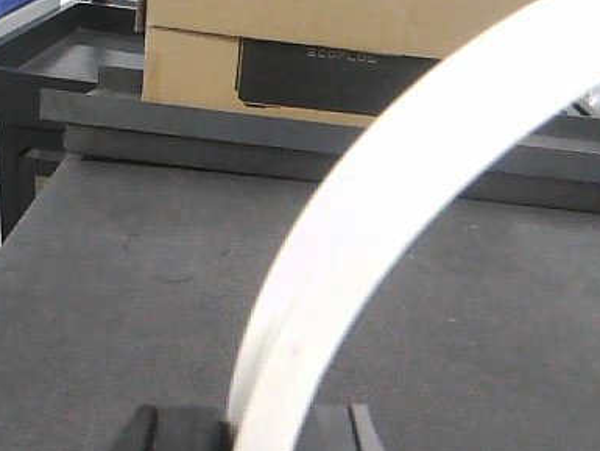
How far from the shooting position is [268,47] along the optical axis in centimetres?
91.4

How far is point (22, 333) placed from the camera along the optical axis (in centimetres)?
60.9

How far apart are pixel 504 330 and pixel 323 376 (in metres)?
0.200

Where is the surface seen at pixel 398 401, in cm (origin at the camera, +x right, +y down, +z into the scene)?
(7.6, 13.6, 59.7)

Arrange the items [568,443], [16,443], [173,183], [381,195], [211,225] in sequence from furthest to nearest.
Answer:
[173,183] > [211,225] > [568,443] > [16,443] > [381,195]

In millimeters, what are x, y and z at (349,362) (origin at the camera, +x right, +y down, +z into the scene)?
(41, 113, 632)

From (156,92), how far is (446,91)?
2.855 ft

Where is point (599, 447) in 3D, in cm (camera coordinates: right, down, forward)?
(22.0, 16.4, 58.6)

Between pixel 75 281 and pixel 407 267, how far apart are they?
1.092 ft

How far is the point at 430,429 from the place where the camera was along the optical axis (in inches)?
22.59

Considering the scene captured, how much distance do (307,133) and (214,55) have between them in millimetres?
146

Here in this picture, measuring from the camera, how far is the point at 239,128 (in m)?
0.923

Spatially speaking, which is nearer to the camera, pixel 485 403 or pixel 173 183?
pixel 485 403

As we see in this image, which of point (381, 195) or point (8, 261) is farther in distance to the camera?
point (8, 261)

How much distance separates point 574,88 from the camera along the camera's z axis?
8.8cm

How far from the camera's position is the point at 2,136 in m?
1.416

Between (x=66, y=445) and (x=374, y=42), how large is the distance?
60.1 centimetres

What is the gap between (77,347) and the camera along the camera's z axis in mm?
600

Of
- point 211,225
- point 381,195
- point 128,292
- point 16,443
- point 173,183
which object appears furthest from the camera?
point 173,183

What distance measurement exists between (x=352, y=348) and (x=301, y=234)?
57.0 cm

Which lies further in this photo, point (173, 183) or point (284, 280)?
point (173, 183)

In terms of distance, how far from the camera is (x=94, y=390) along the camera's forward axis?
556 mm

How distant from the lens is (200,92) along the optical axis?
3.047 feet
